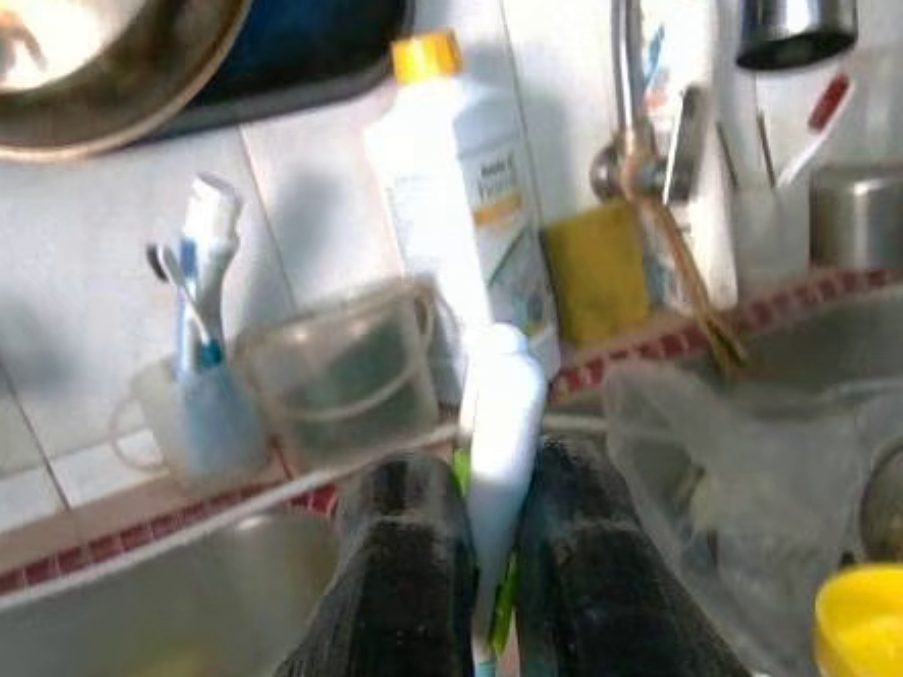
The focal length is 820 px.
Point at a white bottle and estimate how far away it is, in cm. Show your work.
Location: (447, 151)
Edges: (393, 232), (528, 193)
Size in the image = √((528 - 393)² + (232 - 193)²) = 141 px
True size ≈ 8.7 cm
Distance = focal length × true size / size in the image = 820 × 8.7 / 141 = 50.6 cm
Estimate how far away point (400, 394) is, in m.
0.48
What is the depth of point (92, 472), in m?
0.55
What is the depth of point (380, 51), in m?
0.49
